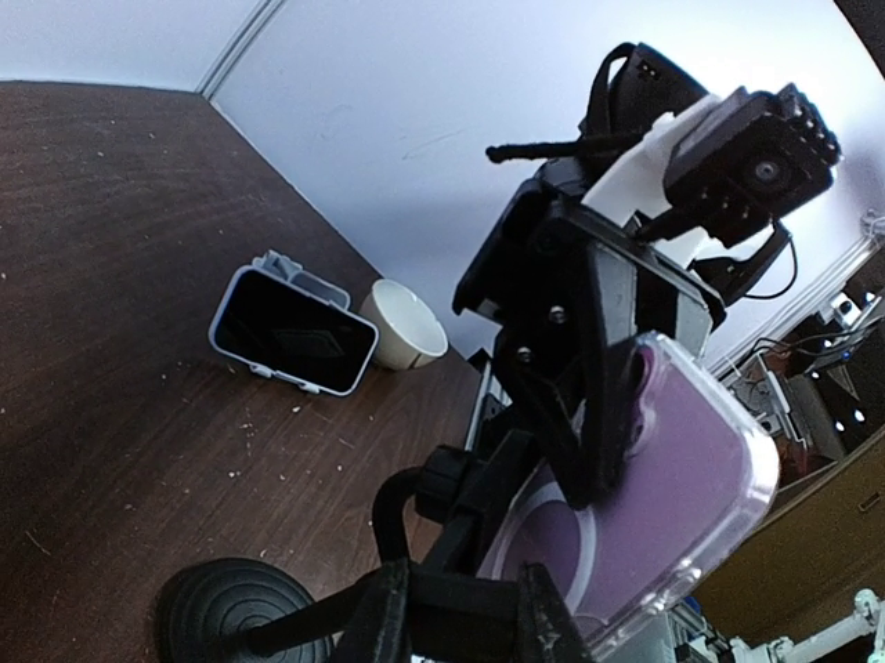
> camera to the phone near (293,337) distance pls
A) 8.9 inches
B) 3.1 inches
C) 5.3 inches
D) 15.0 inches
D
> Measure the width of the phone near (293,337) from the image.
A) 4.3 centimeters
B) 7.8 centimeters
B
